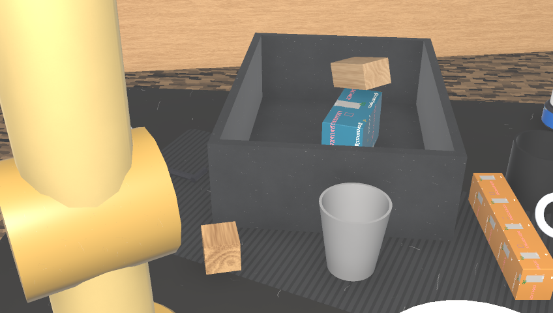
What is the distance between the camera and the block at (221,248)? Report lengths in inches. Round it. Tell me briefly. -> That's 27 inches.
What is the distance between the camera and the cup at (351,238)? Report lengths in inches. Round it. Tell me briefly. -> That's 26 inches.
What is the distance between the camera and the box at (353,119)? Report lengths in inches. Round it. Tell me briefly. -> That's 34 inches.
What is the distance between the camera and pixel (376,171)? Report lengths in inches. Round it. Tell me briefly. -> That's 28 inches.
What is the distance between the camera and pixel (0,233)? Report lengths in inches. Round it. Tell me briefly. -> That's 80 inches.
